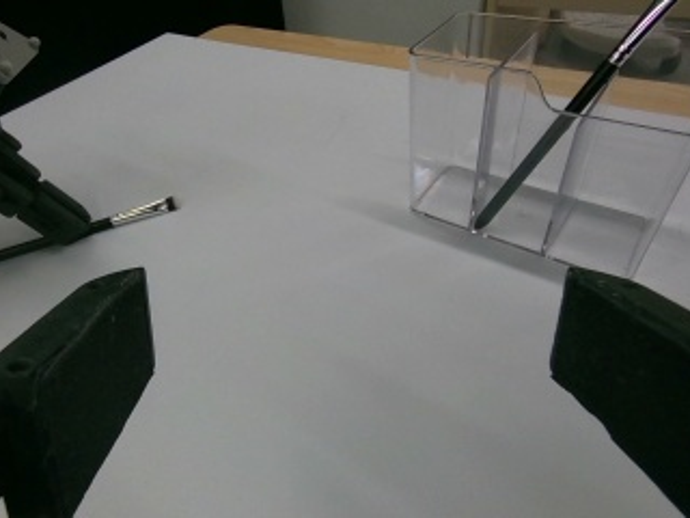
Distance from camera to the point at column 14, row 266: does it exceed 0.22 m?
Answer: Yep
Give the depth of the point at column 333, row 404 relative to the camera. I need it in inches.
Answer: Approx. 8.4 in
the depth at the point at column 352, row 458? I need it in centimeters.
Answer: Approx. 19.6 cm
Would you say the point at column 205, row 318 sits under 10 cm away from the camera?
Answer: Nope
